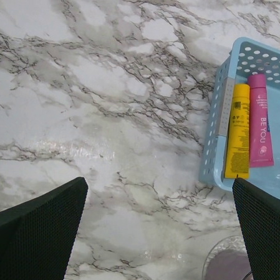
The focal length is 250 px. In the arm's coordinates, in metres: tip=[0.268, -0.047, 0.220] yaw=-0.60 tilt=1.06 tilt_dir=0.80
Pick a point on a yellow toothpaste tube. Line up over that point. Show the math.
Yellow toothpaste tube: pixel (238, 133)
Where the gripper would land: (123, 188)
Offset right in the picture ≈ 0.170 m
Offset up in the picture ≈ 0.084 m
Picture right, in the arm's axes = (cos(yaw), sin(yaw)) = (cos(-0.60), sin(-0.60)) = (0.825, -0.565)
Picture up, in the arm's axes = (-sin(yaw), cos(yaw)) = (0.565, 0.825)
Move = offset right * picture right + offset up * picture up = 0.170 * (0.825, -0.565) + 0.084 * (0.565, 0.825) = (0.188, -0.027) m
New position = tip + move = (0.268, -0.047) + (0.188, -0.027) = (0.456, -0.074) m
Distance to move = sqrt(0.188^2 + (-0.027)^2) = 0.190 m
Lined up before the move (within 0.02 m)? 0.190 >= 0.02, so no
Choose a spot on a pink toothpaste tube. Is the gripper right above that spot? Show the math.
Pink toothpaste tube: pixel (260, 121)
Where the gripper would land: (123, 188)
Offset right in the picture ≈ 0.209 m
Offset up in the picture ≈ 0.105 m
Picture right, in the arm's axes = (cos(yaw), sin(yaw)) = (cos(-0.60), sin(-0.60)) = (0.825, -0.565)
Picture up, in the arm's axes = (-sin(yaw), cos(yaw)) = (0.565, 0.825)
Move = offset right * picture right + offset up * picture up = 0.209 * (0.825, -0.565) + 0.105 * (0.565, 0.825) = (0.232, -0.031) m
New position = tip + move = (0.268, -0.047) + (0.232, -0.031) = (0.500, -0.078) m
Distance to move = sqrt(0.232^2 + (-0.031)^2) = 0.234 m
Lined up (within 0.02 m)? 0.234 >= 0.02, so no
